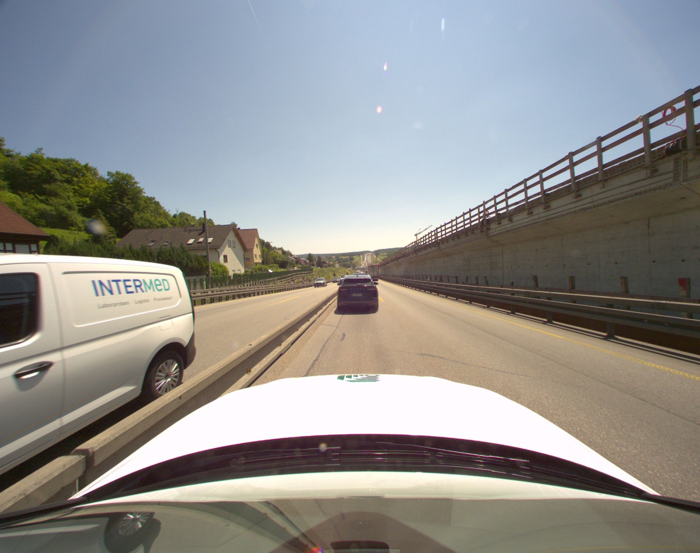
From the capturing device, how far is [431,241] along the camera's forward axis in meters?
28.8

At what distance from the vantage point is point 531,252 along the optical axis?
47.2ft

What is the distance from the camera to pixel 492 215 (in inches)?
637

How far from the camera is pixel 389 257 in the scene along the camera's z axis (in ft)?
244

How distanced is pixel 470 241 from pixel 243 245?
150ft

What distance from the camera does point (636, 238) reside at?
353 inches

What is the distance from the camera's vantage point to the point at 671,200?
7.52 metres

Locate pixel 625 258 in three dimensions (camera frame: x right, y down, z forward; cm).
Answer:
(971, -57, 940)

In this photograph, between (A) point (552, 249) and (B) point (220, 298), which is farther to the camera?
(A) point (552, 249)

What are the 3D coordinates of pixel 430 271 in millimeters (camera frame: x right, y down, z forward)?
(9965, -461, 34405)

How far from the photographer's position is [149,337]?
3.03 m

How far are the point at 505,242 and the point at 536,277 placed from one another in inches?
128

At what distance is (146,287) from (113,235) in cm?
4075

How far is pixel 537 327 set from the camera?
24.0ft

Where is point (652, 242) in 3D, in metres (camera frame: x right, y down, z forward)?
(9.65, -1.06, 8.49)

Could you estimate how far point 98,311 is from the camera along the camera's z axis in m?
2.68

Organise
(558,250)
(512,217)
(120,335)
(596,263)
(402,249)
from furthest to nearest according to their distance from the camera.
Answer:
(402,249), (512,217), (558,250), (596,263), (120,335)

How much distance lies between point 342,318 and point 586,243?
1060 centimetres

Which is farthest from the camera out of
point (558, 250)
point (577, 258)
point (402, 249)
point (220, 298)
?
point (402, 249)

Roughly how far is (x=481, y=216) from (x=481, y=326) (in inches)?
476

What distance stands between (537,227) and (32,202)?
73269 mm

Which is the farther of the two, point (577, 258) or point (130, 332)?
point (577, 258)

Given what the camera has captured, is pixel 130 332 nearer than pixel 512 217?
Yes
